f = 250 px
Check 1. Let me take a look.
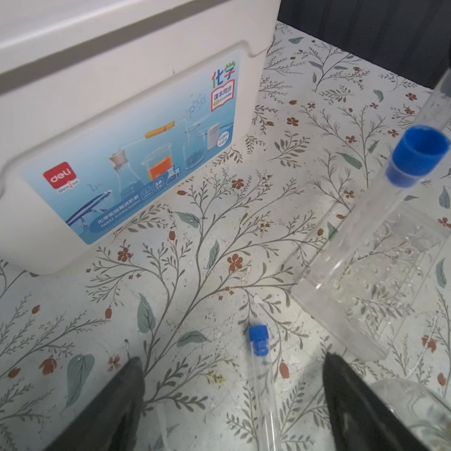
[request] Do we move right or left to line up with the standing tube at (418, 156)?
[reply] Right.
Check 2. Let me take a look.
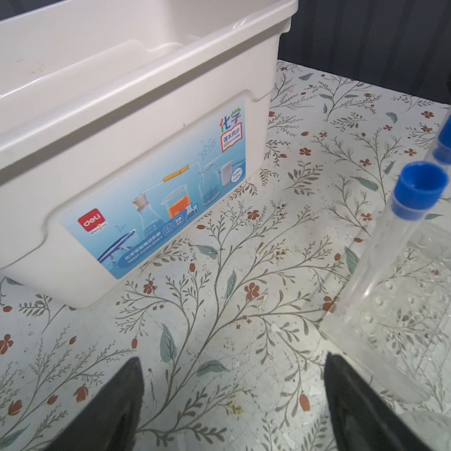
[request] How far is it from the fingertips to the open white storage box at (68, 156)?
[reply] Approx. 14.5 centimetres.
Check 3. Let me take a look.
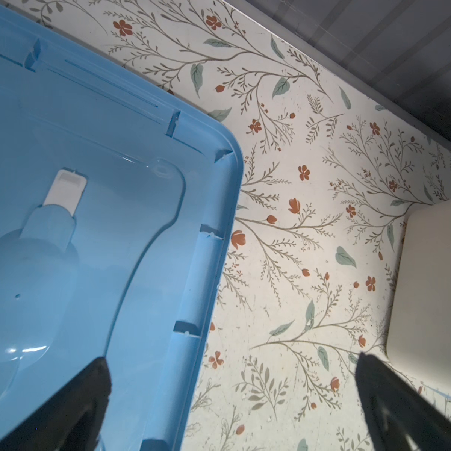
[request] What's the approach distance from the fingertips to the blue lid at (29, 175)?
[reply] Approx. 10.9 centimetres.
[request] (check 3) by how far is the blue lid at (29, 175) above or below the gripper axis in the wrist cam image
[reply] Up 3.9 centimetres.
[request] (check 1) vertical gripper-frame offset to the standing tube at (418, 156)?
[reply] Up 6.7 centimetres.
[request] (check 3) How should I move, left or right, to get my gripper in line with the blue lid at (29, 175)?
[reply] Left.
